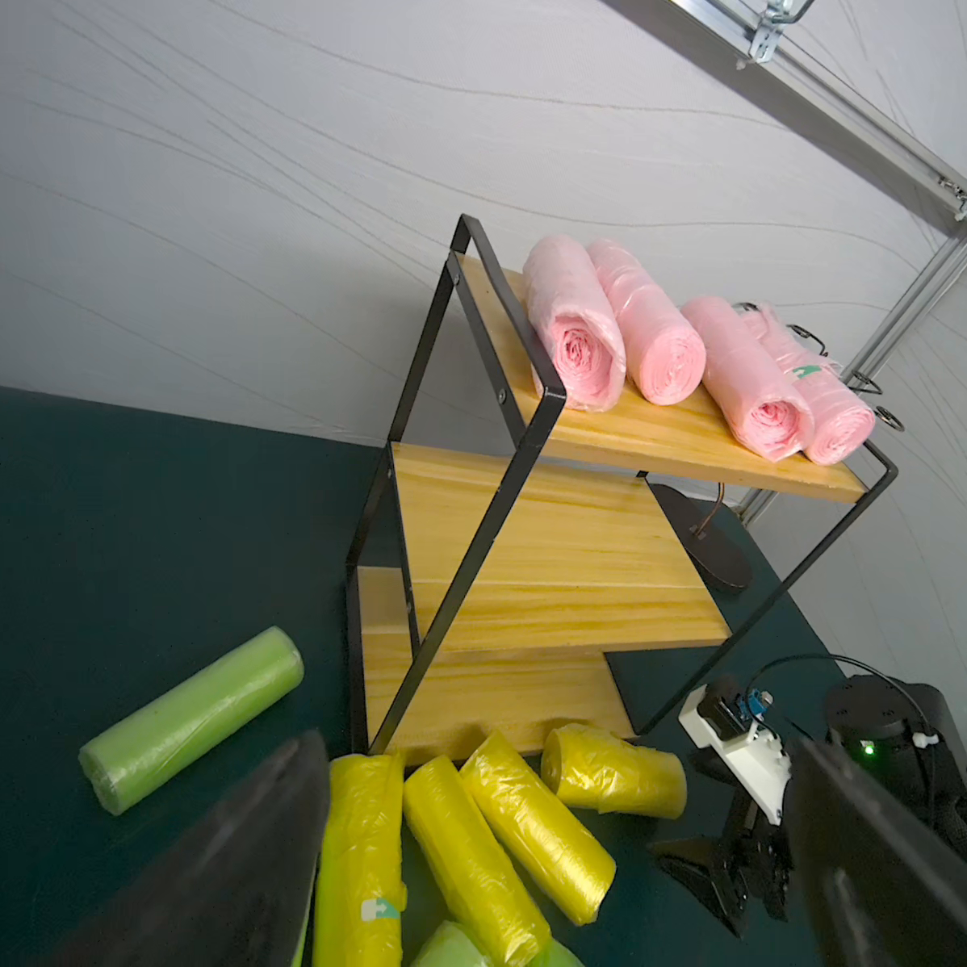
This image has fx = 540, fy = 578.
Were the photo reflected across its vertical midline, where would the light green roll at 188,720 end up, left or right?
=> Right.
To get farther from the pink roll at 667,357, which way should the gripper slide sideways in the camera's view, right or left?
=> Left.
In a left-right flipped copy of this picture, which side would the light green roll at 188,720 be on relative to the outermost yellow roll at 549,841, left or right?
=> Right.
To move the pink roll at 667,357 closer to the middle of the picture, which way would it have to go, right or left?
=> Left.
